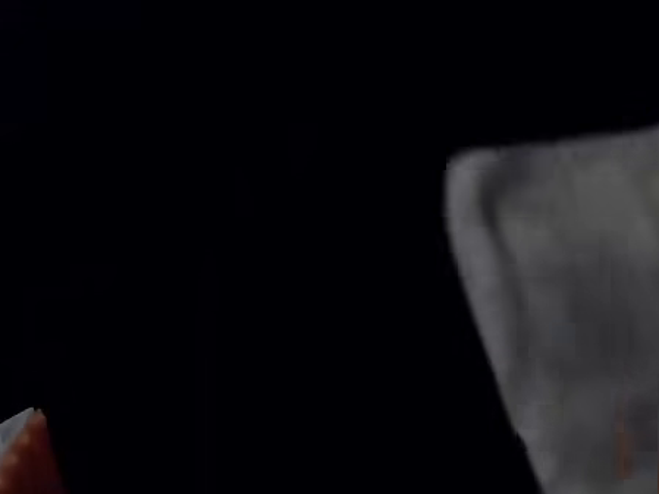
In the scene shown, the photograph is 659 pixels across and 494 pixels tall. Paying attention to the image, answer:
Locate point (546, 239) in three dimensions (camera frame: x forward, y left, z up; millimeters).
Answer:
(324, -89, 4)

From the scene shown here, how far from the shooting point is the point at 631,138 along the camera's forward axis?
1.164 feet

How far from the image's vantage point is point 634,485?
267 millimetres

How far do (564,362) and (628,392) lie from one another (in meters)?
0.028

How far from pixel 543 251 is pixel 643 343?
0.056 meters

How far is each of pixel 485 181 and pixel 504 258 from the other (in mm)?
37

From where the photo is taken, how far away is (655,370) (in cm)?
29.3

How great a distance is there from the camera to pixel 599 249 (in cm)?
32.1

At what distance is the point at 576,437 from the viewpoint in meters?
0.279

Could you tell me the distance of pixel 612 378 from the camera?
0.954ft

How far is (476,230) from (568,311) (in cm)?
5.0

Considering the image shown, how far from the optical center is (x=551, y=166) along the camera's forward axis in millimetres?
344

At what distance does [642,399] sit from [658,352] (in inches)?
0.87

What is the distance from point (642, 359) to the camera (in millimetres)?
295

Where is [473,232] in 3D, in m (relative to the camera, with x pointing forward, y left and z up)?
(0.325, -0.058, 0.006)

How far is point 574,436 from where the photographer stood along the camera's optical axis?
27.9 cm

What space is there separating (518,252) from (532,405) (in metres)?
0.065

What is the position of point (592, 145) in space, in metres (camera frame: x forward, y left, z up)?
(0.352, -0.119, 0.048)
